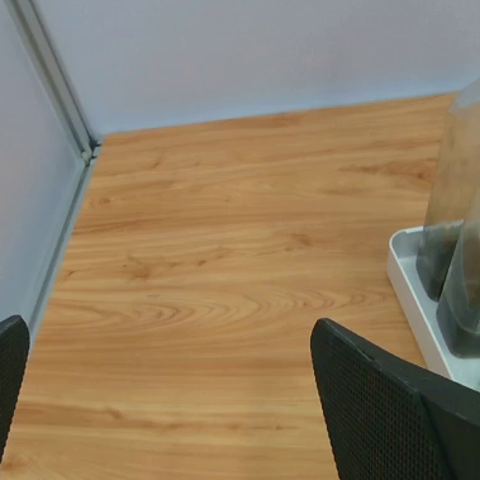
### Q: lateral offset of the white divided plastic tray at 419,309 from the end effector's fingertips. A rough figure will do.
Right: 21 centimeters.

### How much more forward travel do the fingers need to be level with the white divided plastic tray at 419,309? A rough figure will do.
Around 16 centimeters.

